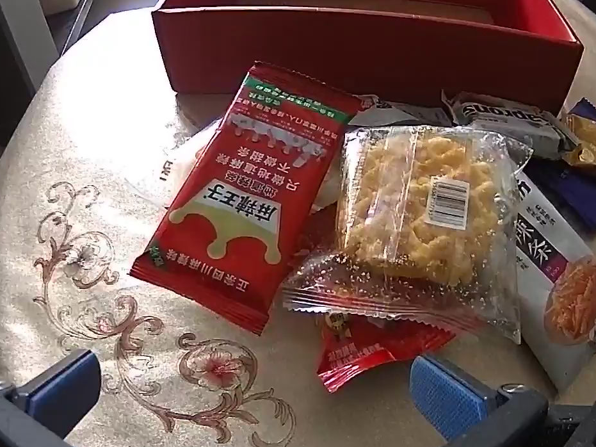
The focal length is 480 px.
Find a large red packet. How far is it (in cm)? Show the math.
Location: (252, 197)
Edge pixels: (194, 163), (308, 217)
Span in pixels = √((308 − 194)² + (217 − 163)²) = 126 px
Real span ≈ 5.6 cm
Depth = focal length × real span / span in pixels = 480 × 5.6 / 126 = 21.3 cm
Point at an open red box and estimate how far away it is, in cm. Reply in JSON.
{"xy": [370, 54], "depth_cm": 26.6}
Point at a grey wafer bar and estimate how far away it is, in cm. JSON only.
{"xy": [508, 121], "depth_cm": 23.8}
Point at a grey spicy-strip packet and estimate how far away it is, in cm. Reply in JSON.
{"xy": [566, 280], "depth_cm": 18.9}
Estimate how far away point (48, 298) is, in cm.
23.4
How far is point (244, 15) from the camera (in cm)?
25.5
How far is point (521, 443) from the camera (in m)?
0.075
